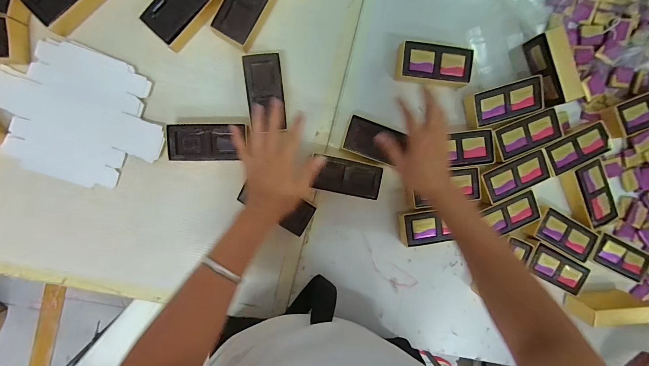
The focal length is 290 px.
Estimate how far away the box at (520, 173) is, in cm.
49.3
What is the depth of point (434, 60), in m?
0.449
